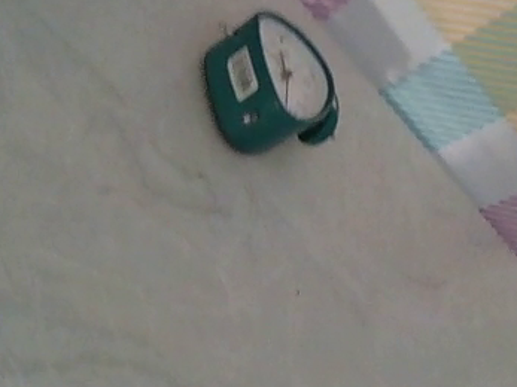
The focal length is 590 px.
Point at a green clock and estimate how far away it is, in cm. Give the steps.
Location: (268, 87)
Opposite edges: (257, 14), (279, 143)
Size in the image = sqrt((279 - 257)^2 + (143 - 14)^2) = 131 px
Real size: about 8.7 cm
Depth = focal length * real size / size in the image = 590 * 8.7 / 131 = 39.2 cm
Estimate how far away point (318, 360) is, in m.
0.404
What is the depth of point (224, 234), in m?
0.386
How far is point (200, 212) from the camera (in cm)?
37.9
